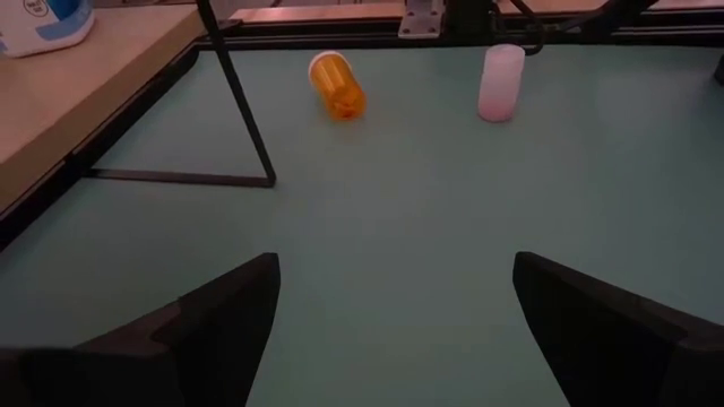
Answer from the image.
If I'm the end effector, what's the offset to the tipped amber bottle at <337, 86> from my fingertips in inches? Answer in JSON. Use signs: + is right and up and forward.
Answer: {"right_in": -1.5, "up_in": 1.7, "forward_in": 10.7}
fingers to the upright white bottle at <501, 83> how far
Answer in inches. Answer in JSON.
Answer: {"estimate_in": 10.3}
